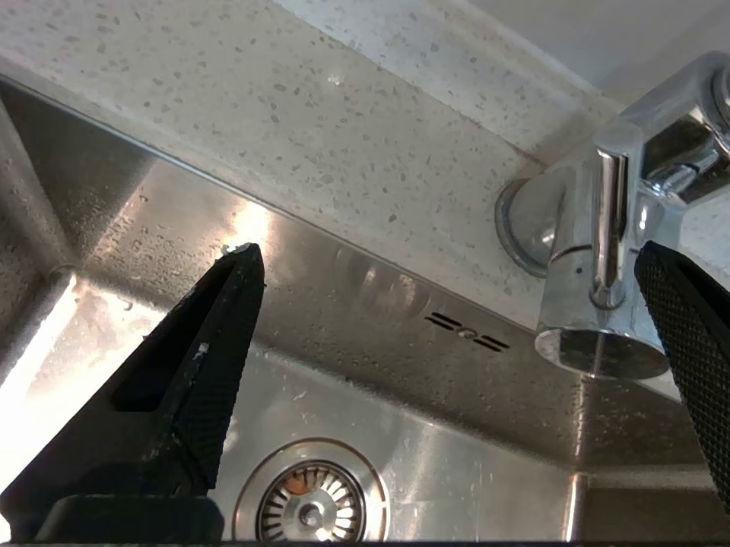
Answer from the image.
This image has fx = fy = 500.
Depth to the spot at pixel (x=704, y=106), please. Round it. -> 5 inches
Depth to the spot at pixel (x=151, y=391), please. Round it. -> 3 inches
Depth to the spot at pixel (x=677, y=309), please. Round it. -> 4 inches
Depth to the spot at pixel (x=189, y=273), please. Round it. -> 13 inches
Depth to the spot at pixel (x=206, y=135), please. Round it. -> 9 inches
Depth to the spot at pixel (x=490, y=278), please. Round it. -> 9 inches
Depth to the spot at pixel (x=326, y=155), please. Round it. -> 9 inches
